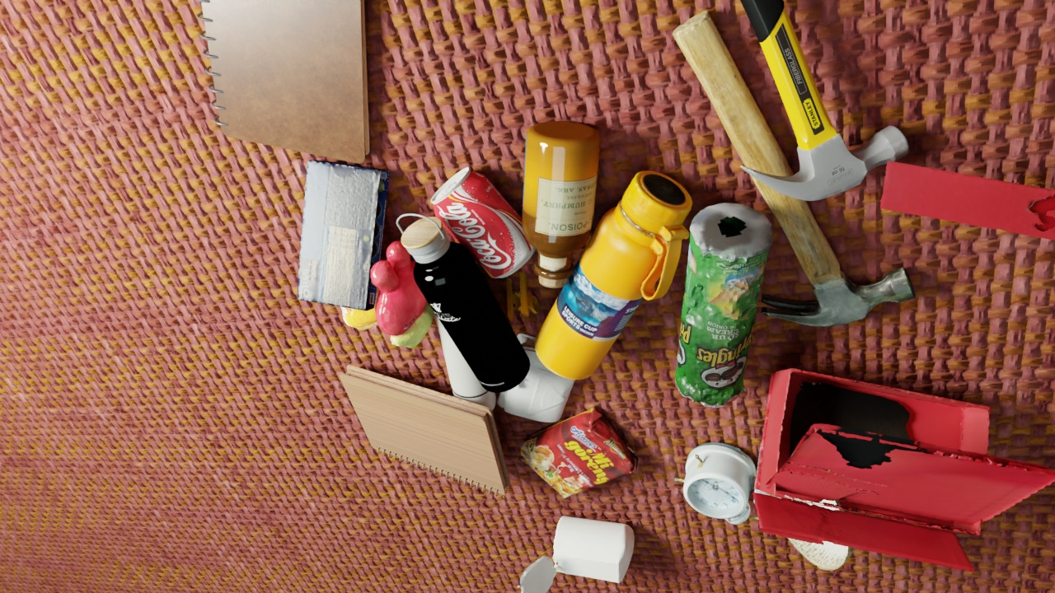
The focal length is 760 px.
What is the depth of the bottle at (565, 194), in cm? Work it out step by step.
Edge pixels: (563, 121), (554, 288)
Real size across the view ≈ 15.9 cm
Size in the image = √((563 − 554)² + (288 − 121)²) = 167 px
Distance from the camera = focal length × real size ÷ size in the image = 760 × 15.9 ÷ 167 = 72.4 cm
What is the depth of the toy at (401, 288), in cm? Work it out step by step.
Edge pixels: (387, 248), (422, 340)
Real size across the view ≈ 10.7 cm
Size in the image = √((422 − 387)² + (340 − 248)²) = 98 px
Distance from the camera = focal length × real size ÷ size in the image = 760 × 10.7 ÷ 98 = 83.0 cm
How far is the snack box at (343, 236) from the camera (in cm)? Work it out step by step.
Edge pixels: (348, 165), (333, 305)
Real size across the view ≈ 14.9 cm
Size in the image = √((348 − 333)² + (305 − 165)²) = 141 px
Distance from the camera = focal length × real size ÷ size in the image = 760 × 14.9 ÷ 141 = 80.3 cm
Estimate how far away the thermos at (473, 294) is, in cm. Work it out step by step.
Edge pixels: (418, 218), (512, 388)
Real size across the view ≈ 19.7 cm
Size in the image = √((512 − 418)² + (388 − 218)²) = 194 px
Distance from the camera = focal length × real size ÷ size in the image = 760 × 19.7 ÷ 194 = 77.2 cm
